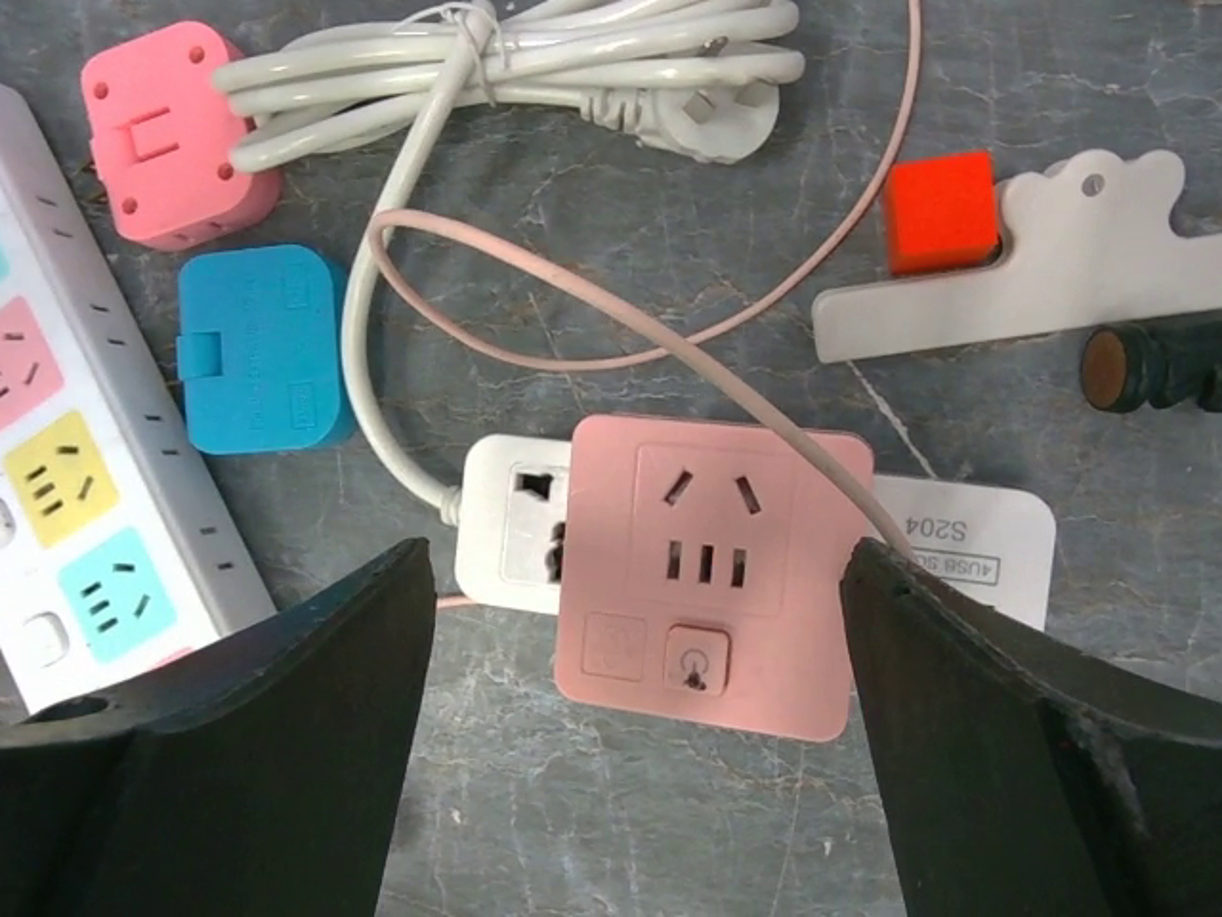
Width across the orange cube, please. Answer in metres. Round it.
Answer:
0.03 m.
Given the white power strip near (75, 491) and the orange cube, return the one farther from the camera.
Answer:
The white power strip.
